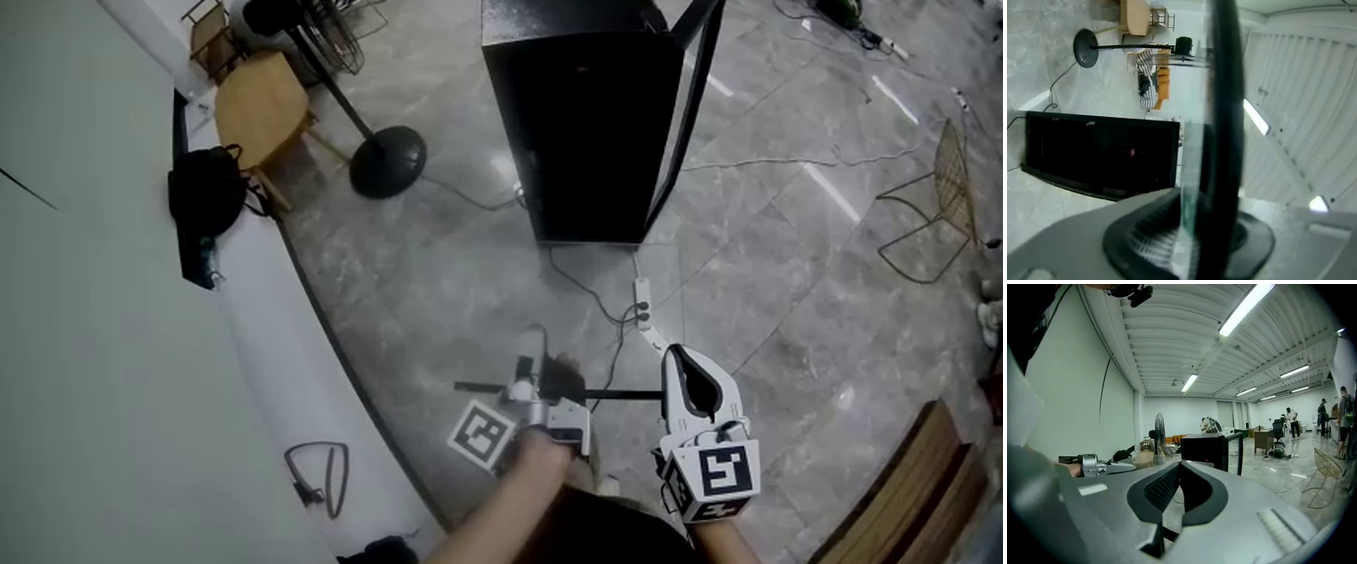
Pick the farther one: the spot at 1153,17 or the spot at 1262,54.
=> the spot at 1262,54
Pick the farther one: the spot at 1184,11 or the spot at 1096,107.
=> the spot at 1184,11
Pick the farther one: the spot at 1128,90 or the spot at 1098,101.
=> the spot at 1128,90
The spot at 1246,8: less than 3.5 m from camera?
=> yes
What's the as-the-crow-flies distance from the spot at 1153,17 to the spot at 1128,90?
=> 1.42 m
